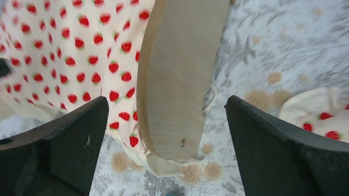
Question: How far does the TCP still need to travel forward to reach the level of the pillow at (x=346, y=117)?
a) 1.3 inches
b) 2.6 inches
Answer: b

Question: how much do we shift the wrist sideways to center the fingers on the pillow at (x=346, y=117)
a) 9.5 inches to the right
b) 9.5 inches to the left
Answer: a

